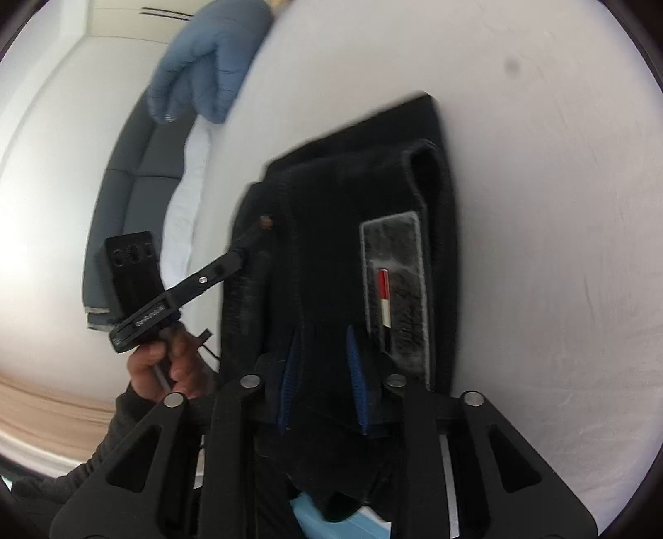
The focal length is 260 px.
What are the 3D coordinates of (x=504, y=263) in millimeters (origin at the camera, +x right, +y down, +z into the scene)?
(81, -5, 97)

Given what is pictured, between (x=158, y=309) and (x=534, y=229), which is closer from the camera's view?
(x=534, y=229)

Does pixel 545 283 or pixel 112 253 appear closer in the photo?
pixel 545 283

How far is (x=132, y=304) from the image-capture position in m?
0.203

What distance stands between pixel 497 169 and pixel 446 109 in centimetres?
6.0

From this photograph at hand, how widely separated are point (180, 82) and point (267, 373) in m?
1.189

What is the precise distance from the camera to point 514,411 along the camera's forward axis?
8.0cm

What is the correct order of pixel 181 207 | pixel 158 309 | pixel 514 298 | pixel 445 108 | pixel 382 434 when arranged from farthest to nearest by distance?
pixel 181 207 > pixel 158 309 > pixel 445 108 > pixel 514 298 > pixel 382 434

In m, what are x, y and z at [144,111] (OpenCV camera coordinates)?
(-1.465, -1.293, 1.328)

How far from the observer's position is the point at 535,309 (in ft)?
0.267

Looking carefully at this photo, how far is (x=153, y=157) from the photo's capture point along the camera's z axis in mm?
1358

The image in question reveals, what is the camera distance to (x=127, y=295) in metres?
0.200

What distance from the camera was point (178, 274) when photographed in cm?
101.0

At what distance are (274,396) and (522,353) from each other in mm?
103

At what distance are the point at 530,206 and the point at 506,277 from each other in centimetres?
3.6

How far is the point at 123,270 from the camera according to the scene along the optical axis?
0.656 feet

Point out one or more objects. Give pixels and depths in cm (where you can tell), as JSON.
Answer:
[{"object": "grey sofa", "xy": [124, 186], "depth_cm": 120.6}, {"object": "blue jacket", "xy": [206, 62]}]

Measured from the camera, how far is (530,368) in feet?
0.260
